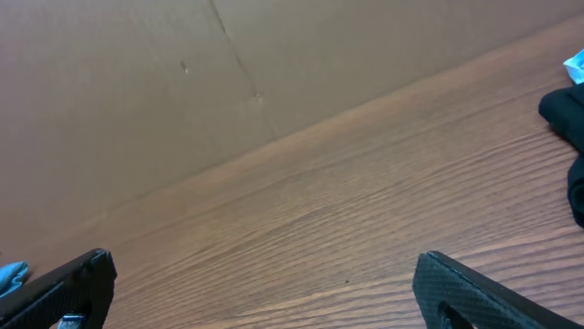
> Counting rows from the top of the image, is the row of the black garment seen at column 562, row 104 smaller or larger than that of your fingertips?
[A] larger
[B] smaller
B
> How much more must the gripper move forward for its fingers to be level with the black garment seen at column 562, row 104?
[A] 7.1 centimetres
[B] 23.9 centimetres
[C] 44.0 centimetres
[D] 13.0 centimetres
B
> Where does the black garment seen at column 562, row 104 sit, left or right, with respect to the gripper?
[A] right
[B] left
A
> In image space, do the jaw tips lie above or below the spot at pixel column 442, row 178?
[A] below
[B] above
A
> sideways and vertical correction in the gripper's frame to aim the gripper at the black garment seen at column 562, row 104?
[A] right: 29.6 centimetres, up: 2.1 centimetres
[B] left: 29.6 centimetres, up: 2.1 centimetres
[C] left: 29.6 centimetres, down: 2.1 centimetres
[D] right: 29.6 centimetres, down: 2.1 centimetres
D
